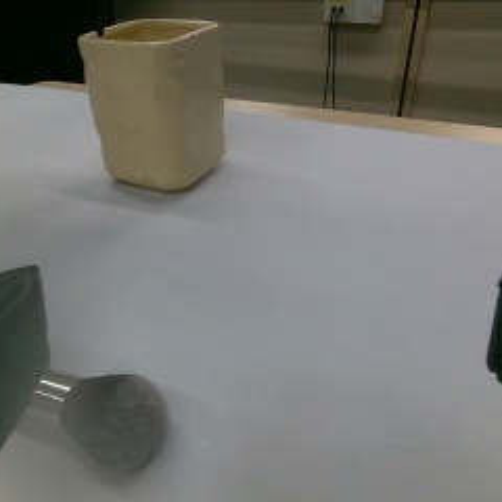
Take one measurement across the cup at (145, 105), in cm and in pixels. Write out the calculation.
True size ≈ 9.5 cm
Opposite edges: (92, 109), (221, 101)
Apparent size = √((221 − 92)² + (109 − 101)²) = 129 px
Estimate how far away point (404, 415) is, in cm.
18.3
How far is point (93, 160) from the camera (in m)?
0.409
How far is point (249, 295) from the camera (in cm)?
24.8
